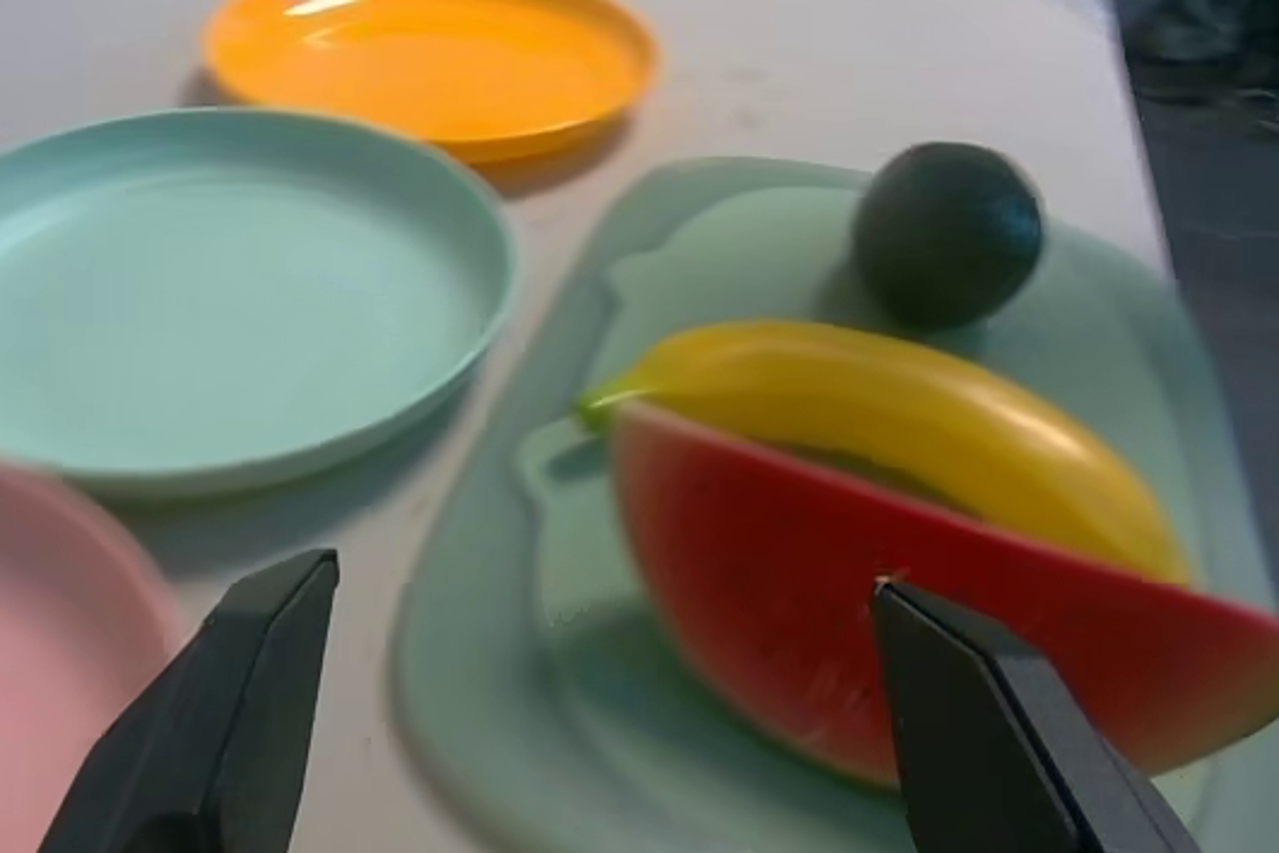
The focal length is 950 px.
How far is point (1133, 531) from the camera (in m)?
0.226
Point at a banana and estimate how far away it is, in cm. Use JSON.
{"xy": [887, 401], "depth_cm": 24.5}
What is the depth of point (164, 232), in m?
0.310
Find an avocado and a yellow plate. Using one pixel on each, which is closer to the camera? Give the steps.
Avocado: at (950, 220), depth ≈ 29.1 cm
Yellow plate: at (494, 63), depth ≈ 43.0 cm
Comparison: 29.1 < 43.0
Closer to the camera: avocado
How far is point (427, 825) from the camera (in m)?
0.182
